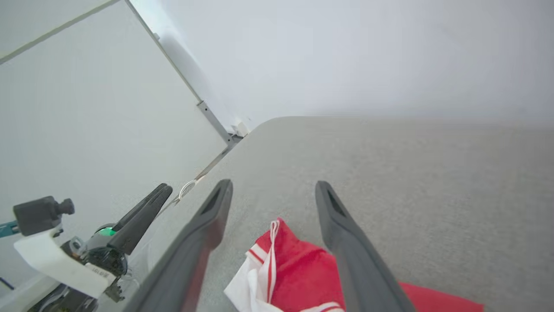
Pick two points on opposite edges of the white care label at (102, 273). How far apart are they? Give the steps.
Physical size: about 2.9 cm
Endpoints: (89, 263), (113, 281)
Size in pixels = sqrt((113 - 89)^2 + (281 - 263)^2) = 30 px
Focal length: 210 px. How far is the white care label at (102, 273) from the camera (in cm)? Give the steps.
Depth = focal length * physical size / size in pixels = 210 * 2.9 / 30 = 20.3 cm
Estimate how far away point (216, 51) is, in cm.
97.8
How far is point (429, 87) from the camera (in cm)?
48.5
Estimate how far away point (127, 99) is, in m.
1.06
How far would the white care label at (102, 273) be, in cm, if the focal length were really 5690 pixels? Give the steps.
Depth = focal length * physical size / size in pixels = 5690 * 2.9 / 30 = 550.0 cm
